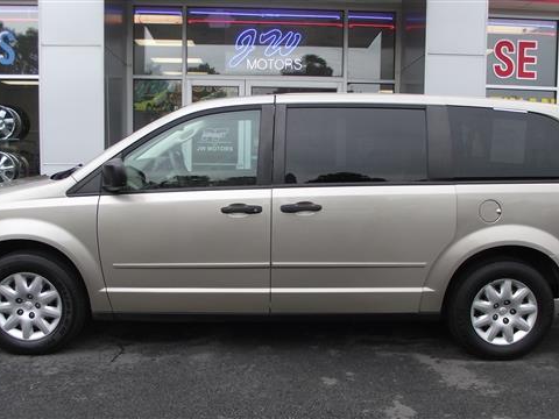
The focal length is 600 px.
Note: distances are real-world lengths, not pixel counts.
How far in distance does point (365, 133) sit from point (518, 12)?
6.88 metres

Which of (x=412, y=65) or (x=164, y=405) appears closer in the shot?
(x=164, y=405)

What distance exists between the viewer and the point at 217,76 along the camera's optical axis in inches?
392

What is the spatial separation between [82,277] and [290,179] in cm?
165

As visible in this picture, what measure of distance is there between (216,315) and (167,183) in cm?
102

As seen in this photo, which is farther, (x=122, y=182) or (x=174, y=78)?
(x=174, y=78)

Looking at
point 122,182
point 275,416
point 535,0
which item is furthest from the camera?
point 535,0

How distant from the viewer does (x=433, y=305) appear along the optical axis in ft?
14.4

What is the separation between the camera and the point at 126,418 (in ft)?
11.3

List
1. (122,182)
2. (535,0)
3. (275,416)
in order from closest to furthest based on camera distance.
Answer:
(275,416)
(122,182)
(535,0)

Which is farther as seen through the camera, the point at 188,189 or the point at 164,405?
the point at 188,189

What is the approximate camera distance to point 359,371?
13.7ft

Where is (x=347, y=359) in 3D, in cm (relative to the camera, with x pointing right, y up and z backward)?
(50, -110, -442)

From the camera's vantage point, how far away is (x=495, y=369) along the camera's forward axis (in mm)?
4270

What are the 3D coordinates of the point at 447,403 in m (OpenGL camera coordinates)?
(1.03, -1.19, -3.69)

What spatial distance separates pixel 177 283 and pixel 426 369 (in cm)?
186

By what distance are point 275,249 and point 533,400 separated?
1.91m

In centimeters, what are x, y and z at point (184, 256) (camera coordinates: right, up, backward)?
(-67, -33, -424)

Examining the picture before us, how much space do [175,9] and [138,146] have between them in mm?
6216

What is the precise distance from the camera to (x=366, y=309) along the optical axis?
4350mm

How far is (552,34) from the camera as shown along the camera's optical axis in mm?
10038

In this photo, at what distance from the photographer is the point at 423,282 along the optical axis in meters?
4.33

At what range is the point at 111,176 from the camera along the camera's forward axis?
414cm
